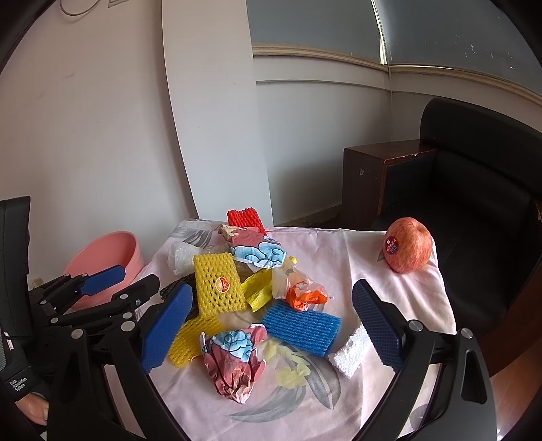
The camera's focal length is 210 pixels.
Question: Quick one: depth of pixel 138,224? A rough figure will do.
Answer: ~713 millimetres.

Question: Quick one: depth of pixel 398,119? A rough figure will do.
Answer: ~1076 millimetres.

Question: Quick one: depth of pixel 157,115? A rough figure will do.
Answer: ~570 millimetres.

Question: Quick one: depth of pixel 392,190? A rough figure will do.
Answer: ~615 millimetres.

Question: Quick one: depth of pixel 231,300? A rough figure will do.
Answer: ~237 millimetres.

